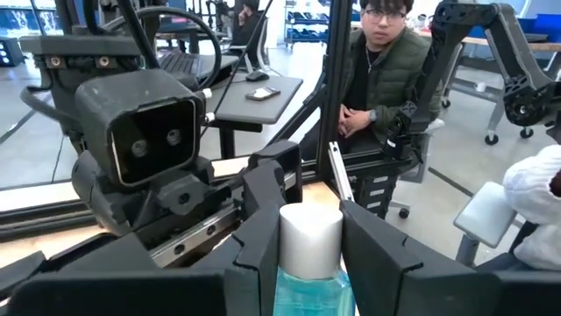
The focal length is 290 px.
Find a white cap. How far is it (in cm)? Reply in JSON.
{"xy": [310, 233], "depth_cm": 8.8}
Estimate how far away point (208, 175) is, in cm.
17.6
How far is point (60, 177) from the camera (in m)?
2.155
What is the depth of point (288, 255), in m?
0.091
